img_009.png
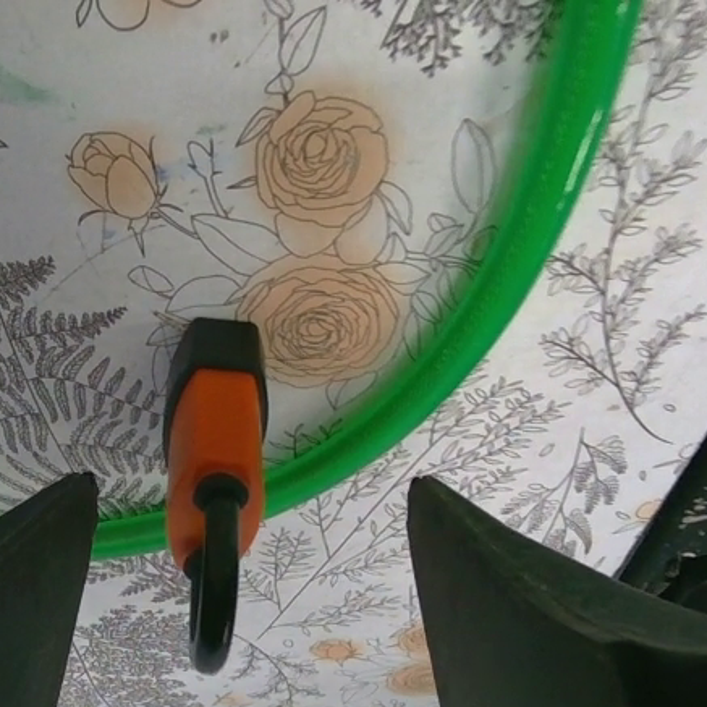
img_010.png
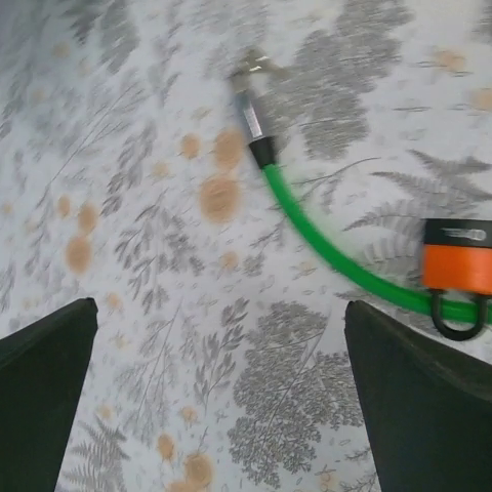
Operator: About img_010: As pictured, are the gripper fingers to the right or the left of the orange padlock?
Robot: left
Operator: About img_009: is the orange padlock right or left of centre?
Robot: left
